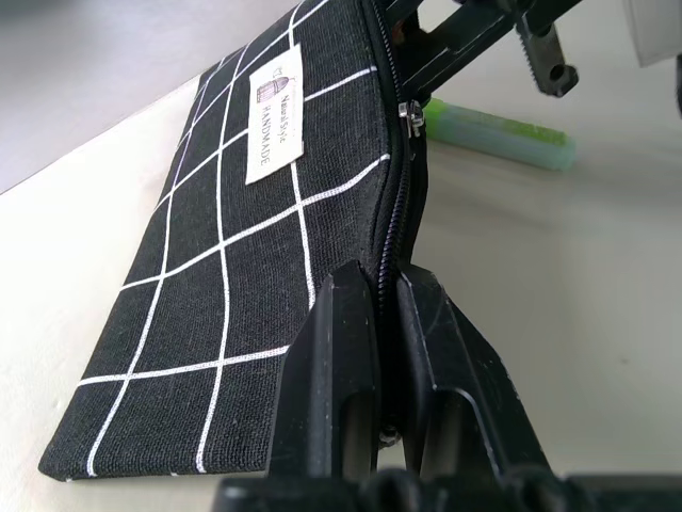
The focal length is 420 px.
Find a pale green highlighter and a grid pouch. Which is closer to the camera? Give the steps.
Pale green highlighter: pixel (546, 148), depth ≈ 21.3 cm
Grid pouch: pixel (174, 399), depth ≈ 12.9 cm
Compare the depths: 12.9 < 21.3
Answer: grid pouch
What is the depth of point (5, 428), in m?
0.136
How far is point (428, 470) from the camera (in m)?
0.067
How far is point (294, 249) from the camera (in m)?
0.125
